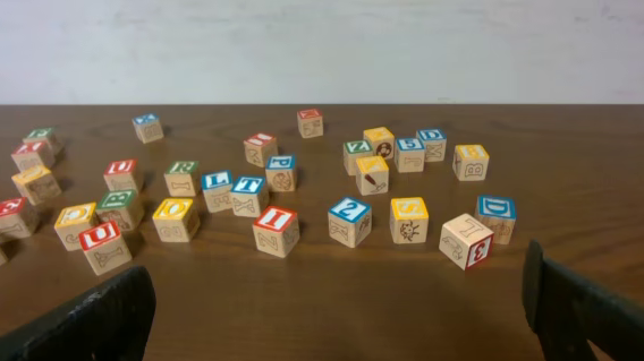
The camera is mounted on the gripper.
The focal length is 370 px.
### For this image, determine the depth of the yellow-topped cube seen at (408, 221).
About 0.322 metres

